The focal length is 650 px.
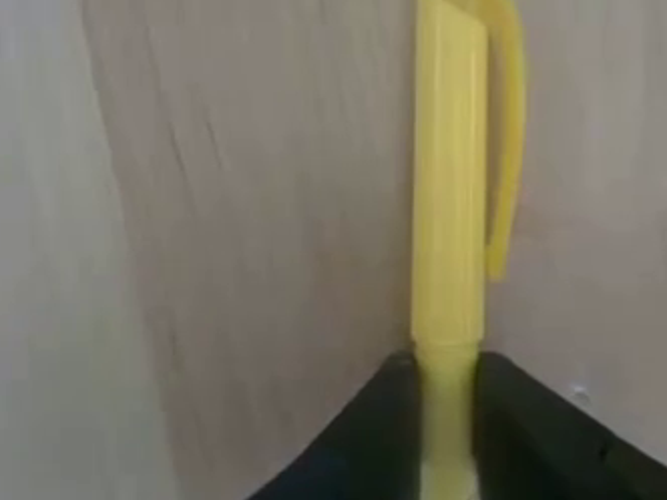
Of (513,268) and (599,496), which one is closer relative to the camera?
(599,496)

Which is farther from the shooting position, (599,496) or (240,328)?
(240,328)

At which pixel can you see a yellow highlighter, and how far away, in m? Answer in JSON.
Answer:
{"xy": [447, 169], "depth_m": 0.092}

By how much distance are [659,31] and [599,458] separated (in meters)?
0.066

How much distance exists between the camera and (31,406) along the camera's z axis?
3.66 inches

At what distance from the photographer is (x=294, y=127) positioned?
0.095 m

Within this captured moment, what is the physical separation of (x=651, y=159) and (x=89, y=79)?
83 millimetres

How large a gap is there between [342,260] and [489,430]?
0.032 m

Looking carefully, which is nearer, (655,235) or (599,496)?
(599,496)

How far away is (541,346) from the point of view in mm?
97

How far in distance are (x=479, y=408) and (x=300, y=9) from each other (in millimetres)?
63

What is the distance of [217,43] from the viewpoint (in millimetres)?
94

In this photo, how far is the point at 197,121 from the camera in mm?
94

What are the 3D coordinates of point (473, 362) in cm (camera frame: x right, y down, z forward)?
(2.1, 1.6, 9.4)

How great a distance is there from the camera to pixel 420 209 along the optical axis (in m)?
0.093

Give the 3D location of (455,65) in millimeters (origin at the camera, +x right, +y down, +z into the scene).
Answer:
(18, -26, 94)

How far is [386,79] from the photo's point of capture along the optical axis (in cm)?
9.4

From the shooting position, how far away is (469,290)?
0.300ft
